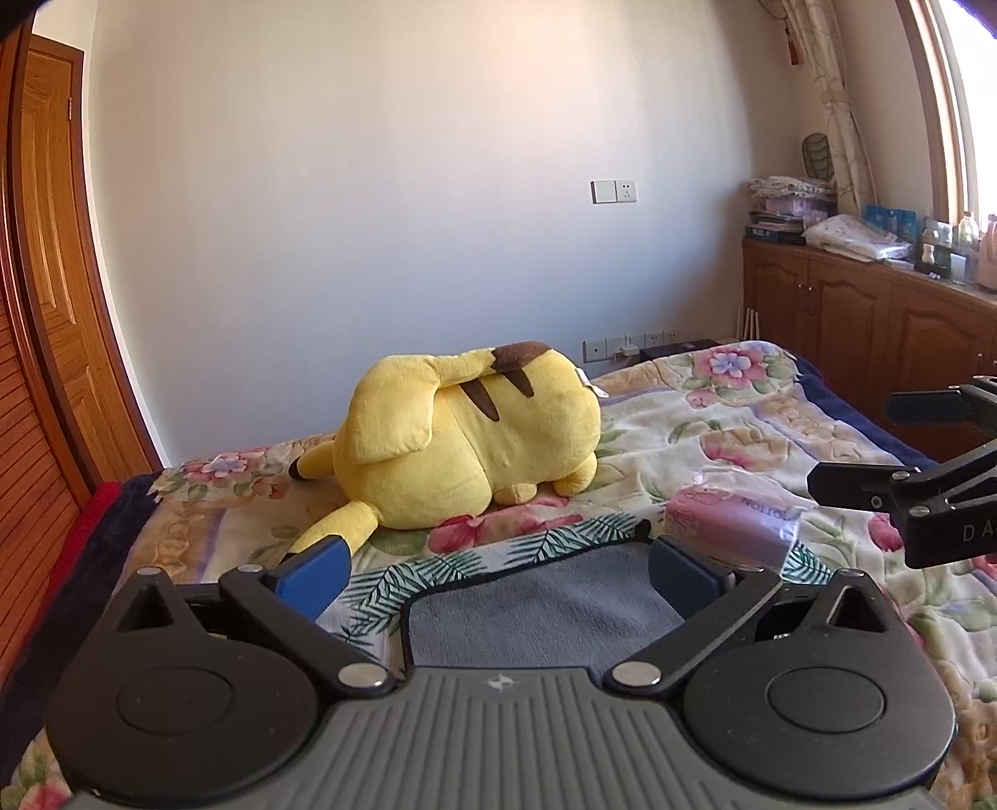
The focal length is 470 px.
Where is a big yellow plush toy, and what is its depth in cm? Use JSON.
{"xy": [434, 440], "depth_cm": 57.8}
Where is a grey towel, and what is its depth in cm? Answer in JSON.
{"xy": [590, 609], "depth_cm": 42.0}
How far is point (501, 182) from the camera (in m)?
1.359
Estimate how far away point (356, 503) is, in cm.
56.5
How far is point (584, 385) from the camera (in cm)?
62.8
